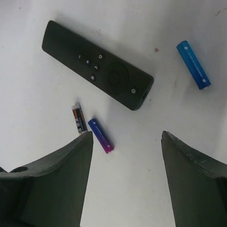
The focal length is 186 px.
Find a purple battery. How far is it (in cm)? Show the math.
Location: (100, 135)
Edge pixels: (90, 119), (110, 151)
Size in pixels = sqrt((110 - 90)**2 + (151 - 119)**2) = 38 px
Physical size ~ 4.3 cm
Distance from the camera = focal length * physical size / size in pixels = 186 * 4.3 / 38 = 21.0 cm
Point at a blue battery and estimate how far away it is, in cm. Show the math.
Location: (193, 65)
Edge pixels: (181, 42), (205, 87)
Size in pixels = sqrt((205 - 181)**2 + (87 - 42)**2) = 51 px
Physical size ~ 4.2 cm
Distance from the camera = focal length * physical size / size in pixels = 186 * 4.2 / 51 = 15.3 cm
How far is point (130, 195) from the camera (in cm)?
21.0
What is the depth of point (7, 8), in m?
0.273
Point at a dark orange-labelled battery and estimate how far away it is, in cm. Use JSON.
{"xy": [79, 119], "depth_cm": 22.3}
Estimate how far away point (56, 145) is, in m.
0.260
